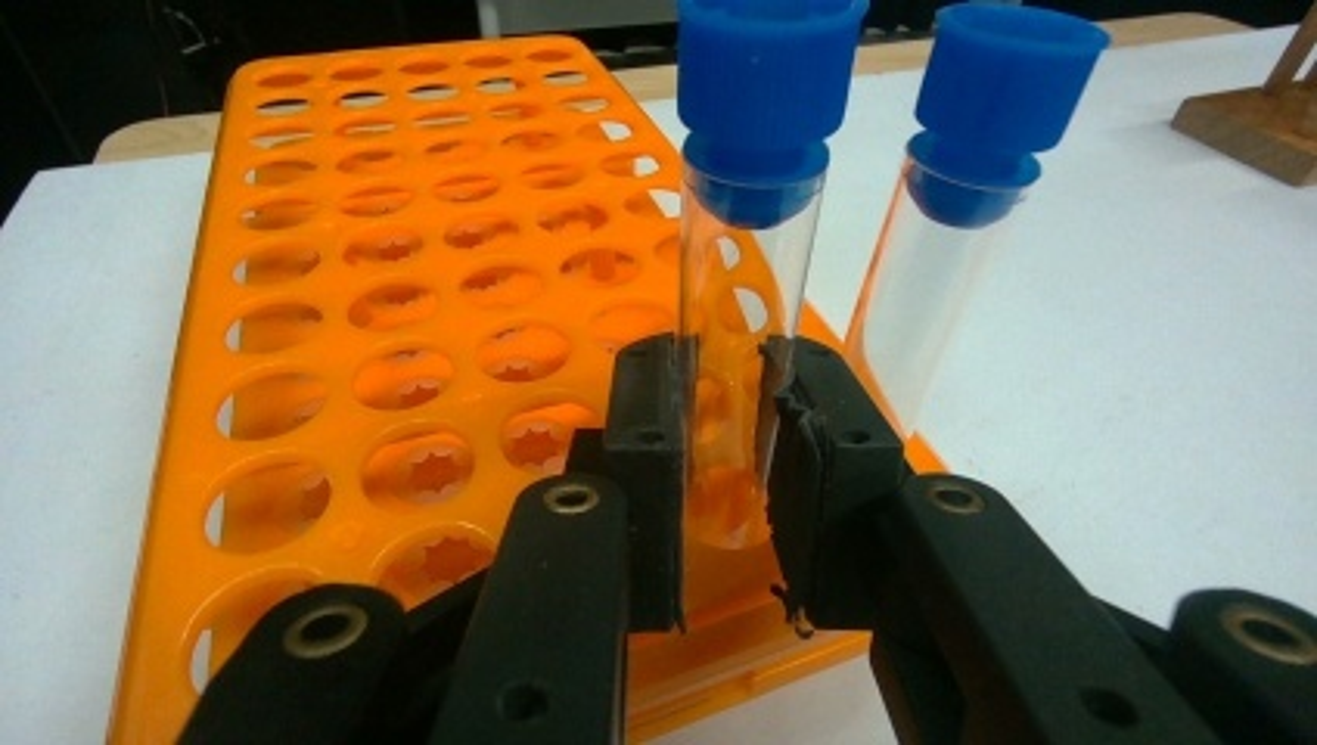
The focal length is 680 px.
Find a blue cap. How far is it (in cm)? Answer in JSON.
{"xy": [765, 51], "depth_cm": 5.6}
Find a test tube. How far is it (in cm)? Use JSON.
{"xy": [1014, 60], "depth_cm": 6.4}
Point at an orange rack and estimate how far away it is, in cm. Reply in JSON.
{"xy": [436, 265], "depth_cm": 15.2}
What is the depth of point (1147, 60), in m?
0.42
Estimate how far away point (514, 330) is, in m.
0.14
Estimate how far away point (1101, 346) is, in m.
0.21
